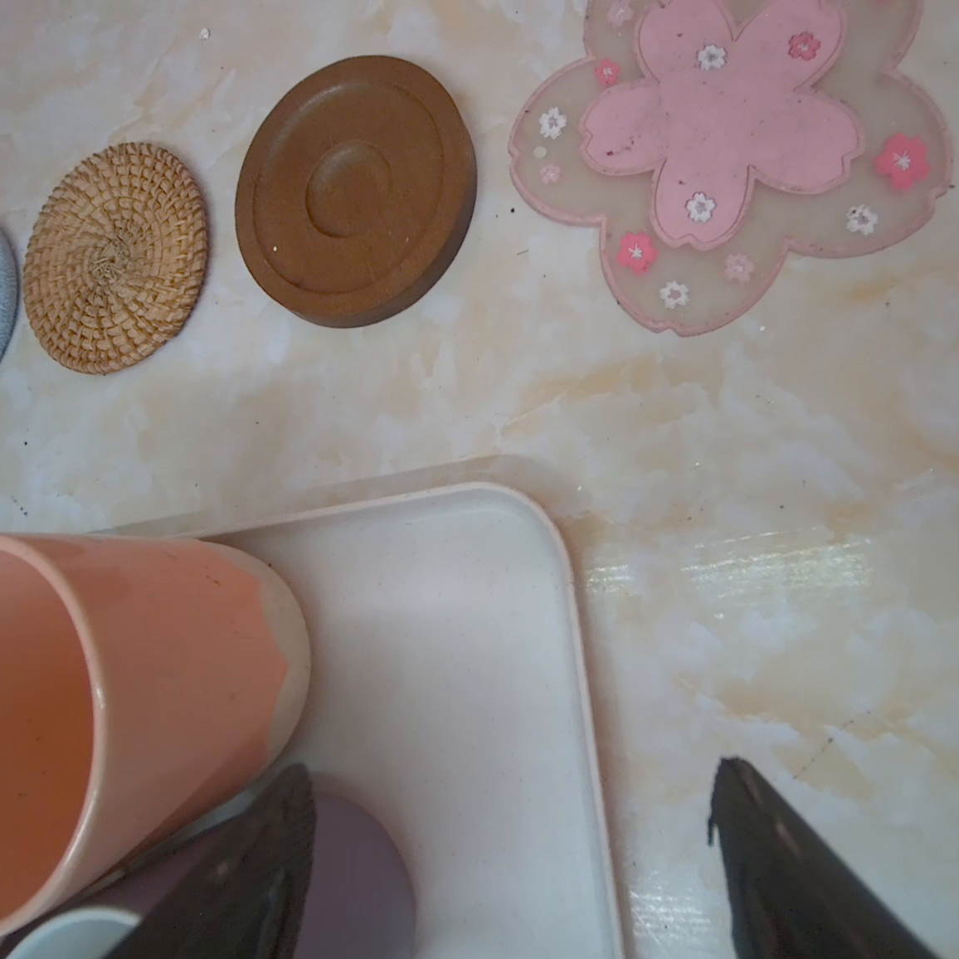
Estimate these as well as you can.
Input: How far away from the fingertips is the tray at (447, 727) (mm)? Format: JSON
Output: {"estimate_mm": 113}
